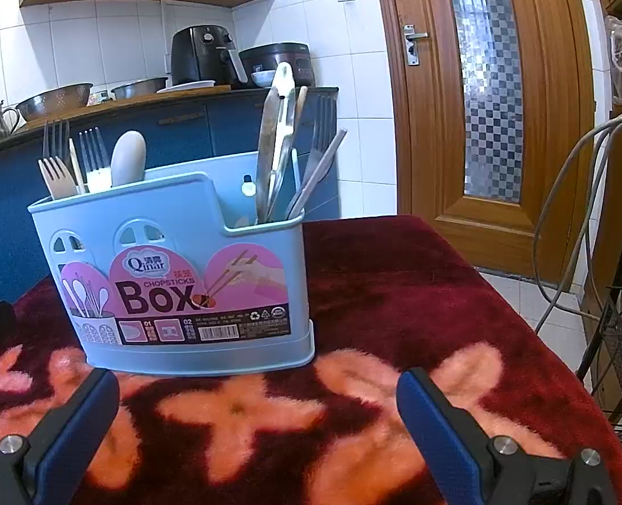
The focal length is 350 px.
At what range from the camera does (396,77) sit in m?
1.348

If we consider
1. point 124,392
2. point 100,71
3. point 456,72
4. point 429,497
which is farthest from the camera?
point 456,72

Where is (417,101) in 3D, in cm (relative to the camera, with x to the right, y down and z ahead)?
(47.0, -63.7, 135.4)

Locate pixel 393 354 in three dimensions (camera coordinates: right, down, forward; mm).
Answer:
(62, 73, 245)

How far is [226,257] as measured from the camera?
0.205 metres

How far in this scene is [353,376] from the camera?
0.226m

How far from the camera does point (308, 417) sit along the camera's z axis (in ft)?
0.628

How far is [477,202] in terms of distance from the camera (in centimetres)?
139.3

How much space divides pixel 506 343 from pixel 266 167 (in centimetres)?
22.6

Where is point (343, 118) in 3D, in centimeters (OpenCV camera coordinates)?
(16.7, -62.6, 156.3)

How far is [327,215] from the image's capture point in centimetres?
164.7

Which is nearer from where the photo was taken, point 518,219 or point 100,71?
point 100,71

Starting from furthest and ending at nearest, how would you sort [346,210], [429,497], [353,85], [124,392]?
[346,210], [353,85], [124,392], [429,497]

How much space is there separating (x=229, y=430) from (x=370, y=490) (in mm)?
89

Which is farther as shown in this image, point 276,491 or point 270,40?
point 270,40

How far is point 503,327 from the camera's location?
0.260 m

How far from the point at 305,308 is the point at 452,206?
1.405 m

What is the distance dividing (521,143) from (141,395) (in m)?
1.510

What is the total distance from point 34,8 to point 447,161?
173.4 centimetres

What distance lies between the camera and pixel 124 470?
14.5 cm

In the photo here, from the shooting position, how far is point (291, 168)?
0.806 feet

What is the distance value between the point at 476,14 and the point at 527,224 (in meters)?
0.891

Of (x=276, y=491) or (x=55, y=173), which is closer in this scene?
(x=276, y=491)
